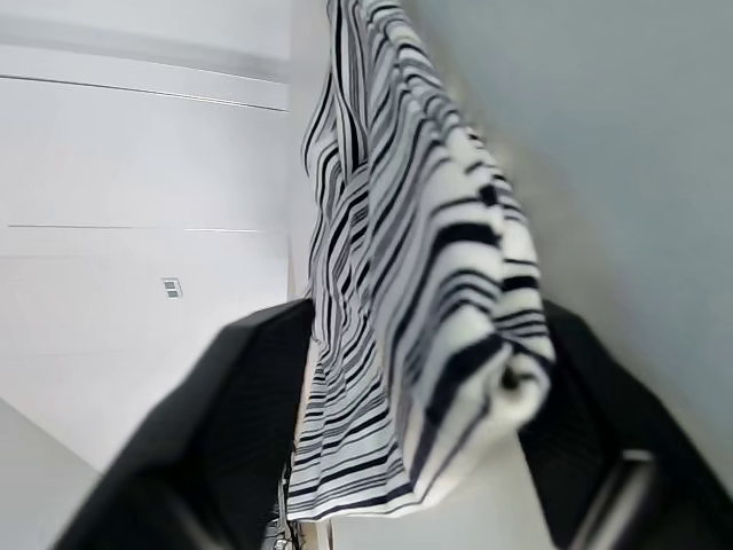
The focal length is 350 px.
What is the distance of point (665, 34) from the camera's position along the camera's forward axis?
65 millimetres

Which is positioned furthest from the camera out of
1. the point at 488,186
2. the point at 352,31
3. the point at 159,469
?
the point at 352,31

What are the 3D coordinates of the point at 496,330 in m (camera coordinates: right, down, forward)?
(0.023, 0.008, 0.068)

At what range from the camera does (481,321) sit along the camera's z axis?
6.6 centimetres

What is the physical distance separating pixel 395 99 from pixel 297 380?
0.084 m

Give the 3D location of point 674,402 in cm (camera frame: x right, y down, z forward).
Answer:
(5.8, 2.2, 6.8)

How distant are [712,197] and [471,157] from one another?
4.4 cm

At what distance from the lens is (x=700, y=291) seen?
64 mm

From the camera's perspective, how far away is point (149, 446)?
0.172 ft

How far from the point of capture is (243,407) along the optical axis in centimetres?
6.5

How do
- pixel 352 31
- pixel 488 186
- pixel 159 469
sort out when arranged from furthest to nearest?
1. pixel 352 31
2. pixel 488 186
3. pixel 159 469

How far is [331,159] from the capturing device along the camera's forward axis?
0.575 ft

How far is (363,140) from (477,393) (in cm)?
11.3

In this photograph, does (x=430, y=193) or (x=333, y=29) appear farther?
(x=333, y=29)

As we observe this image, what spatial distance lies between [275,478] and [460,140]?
0.283ft

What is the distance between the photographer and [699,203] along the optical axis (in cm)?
6.3

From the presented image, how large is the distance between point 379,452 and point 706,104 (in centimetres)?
14.3

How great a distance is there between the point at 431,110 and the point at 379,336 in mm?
60

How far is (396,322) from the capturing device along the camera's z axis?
0.266 feet

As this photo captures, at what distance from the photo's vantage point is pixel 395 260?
8.4 cm

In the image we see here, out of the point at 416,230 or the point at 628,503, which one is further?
the point at 416,230

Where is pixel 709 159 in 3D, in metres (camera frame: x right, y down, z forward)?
(0.059, -0.023, 0.061)
